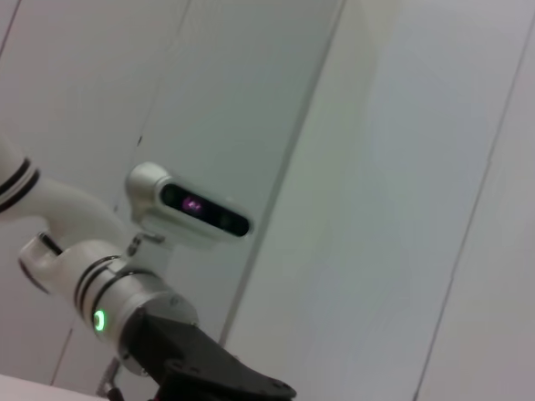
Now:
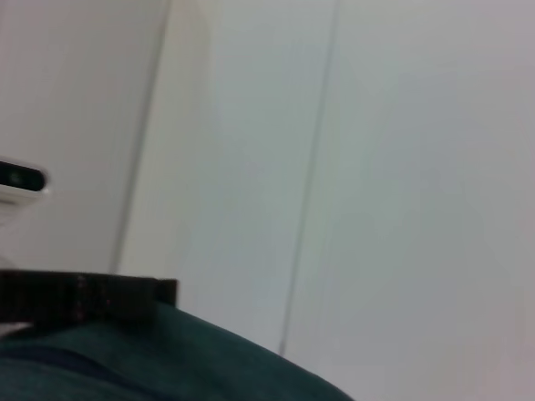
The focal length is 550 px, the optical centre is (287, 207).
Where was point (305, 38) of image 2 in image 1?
[491, 77]
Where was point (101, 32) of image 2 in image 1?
[276, 45]
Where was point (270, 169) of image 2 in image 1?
[427, 206]
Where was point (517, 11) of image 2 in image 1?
out of view
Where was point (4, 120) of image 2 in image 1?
[177, 117]
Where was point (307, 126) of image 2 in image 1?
[478, 169]
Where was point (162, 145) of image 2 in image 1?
[314, 160]
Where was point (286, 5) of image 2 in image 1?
[474, 40]
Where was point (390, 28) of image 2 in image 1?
out of view
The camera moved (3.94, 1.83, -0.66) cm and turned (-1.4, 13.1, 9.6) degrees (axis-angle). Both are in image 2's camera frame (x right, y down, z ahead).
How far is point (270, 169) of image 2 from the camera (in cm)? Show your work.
Same point in image 1: (427, 206)
Lens distortion: small
With the camera's turn undone = (427, 206) rotated by (1.4, -13.1, -9.6) degrees = (296, 180)
Shift in x = 296 - 270 = 26 px
Pixels from centre = 296 - 287 = 9 px
Depth = (focal length * move right - pixels from centre * move ahead) / shift = (550 * 3.94 - 9 * (-0.66)) / 26 = (2167 - (-5.94)) / 26 = 2172.94 / 26 = 83.6 cm
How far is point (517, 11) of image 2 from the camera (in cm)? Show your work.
Same point in image 1: out of view, so can't triangulate
Estimated depth ≈ 52.4 cm
